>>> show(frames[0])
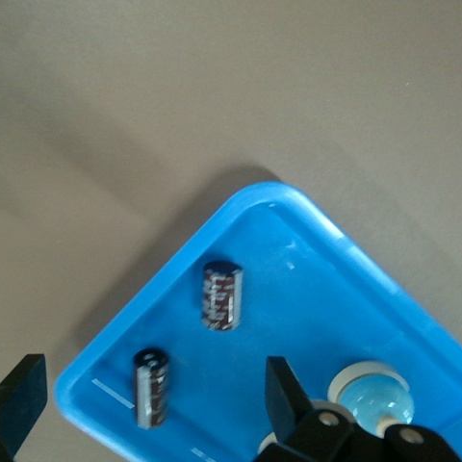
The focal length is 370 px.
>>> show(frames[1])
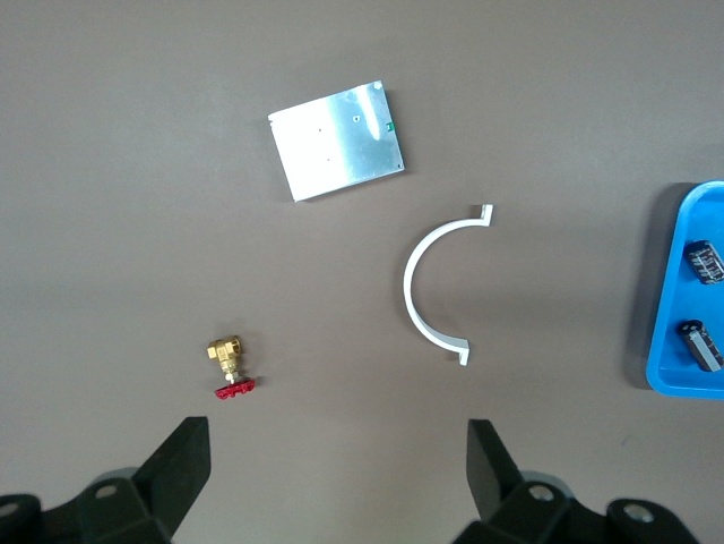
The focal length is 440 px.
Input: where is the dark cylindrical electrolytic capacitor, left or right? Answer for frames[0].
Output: left
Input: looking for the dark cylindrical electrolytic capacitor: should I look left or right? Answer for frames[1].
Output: right
